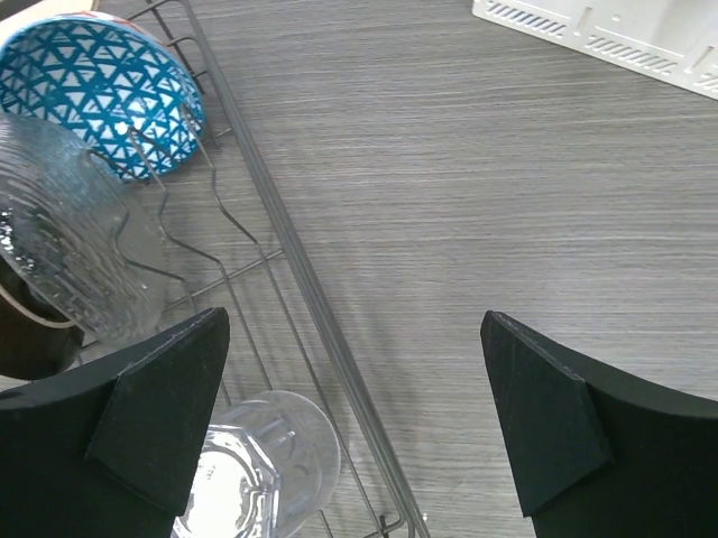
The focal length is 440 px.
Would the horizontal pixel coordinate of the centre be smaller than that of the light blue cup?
no

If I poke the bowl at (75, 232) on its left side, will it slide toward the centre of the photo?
yes

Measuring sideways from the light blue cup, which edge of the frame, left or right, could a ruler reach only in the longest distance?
right

